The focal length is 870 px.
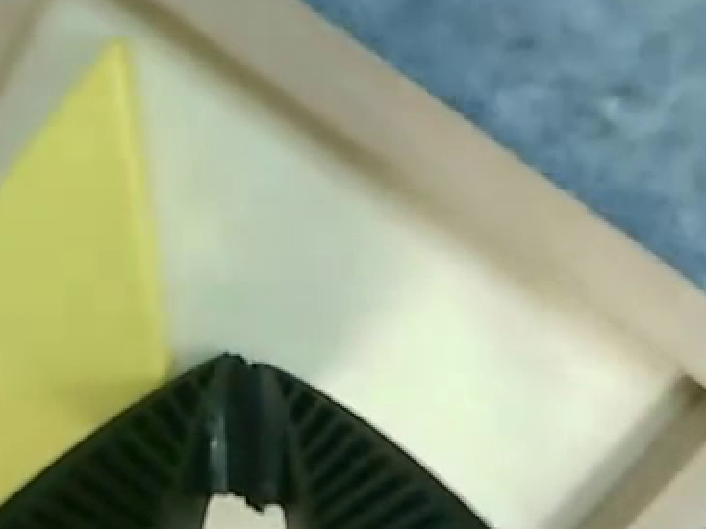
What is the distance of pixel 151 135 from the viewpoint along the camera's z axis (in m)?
0.11

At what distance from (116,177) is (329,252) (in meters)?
0.03

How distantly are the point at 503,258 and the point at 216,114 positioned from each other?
0.04 meters

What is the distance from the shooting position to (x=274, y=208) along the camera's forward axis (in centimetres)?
11.3

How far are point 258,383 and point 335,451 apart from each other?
1.6cm

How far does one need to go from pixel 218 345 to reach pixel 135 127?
1.26 inches

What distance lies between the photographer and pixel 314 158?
0.11 metres

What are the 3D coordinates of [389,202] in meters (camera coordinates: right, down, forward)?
(0.005, -0.008, 0.114)

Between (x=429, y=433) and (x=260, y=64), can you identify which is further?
(x=429, y=433)

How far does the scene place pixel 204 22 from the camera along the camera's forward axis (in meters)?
0.10

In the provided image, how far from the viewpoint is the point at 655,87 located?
0.11 meters

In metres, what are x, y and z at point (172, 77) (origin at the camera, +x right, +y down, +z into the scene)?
(-0.023, -0.024, 0.107)

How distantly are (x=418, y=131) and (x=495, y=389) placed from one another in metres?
0.04

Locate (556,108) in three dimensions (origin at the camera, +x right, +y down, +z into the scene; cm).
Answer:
(2.6, -2.0, 11.3)

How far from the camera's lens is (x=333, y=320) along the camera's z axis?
0.390 ft

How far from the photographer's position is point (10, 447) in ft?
0.38

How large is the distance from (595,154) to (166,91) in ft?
0.18

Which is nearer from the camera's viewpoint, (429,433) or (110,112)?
(110,112)

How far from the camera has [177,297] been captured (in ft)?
0.38

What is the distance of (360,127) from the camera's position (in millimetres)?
107
